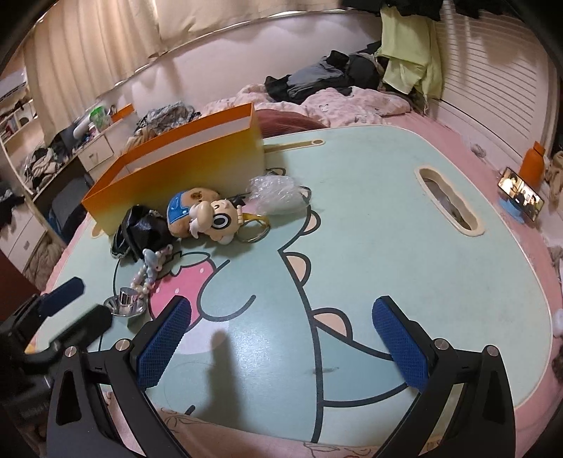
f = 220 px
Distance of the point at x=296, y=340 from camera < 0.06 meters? no
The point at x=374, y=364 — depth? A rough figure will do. 9 centimeters
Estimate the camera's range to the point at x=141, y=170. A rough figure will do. 18 centimeters
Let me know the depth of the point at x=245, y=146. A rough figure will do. 18 centimeters
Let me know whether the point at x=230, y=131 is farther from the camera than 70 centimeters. no
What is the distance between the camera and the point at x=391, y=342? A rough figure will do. 8 centimeters
